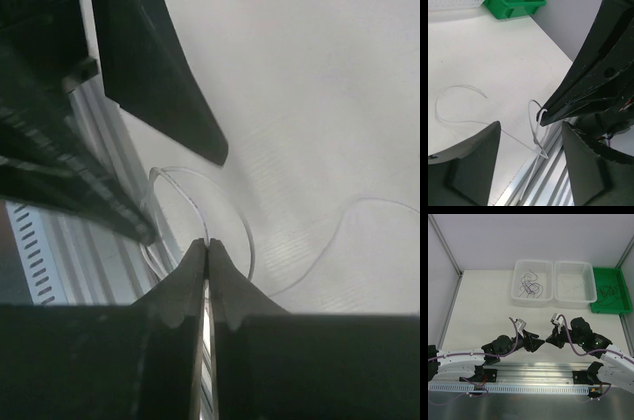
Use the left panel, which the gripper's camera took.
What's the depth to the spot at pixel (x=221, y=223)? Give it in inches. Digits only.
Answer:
12.5
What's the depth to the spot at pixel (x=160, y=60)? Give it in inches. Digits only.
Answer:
5.9
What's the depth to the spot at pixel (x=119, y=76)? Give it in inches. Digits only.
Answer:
6.7
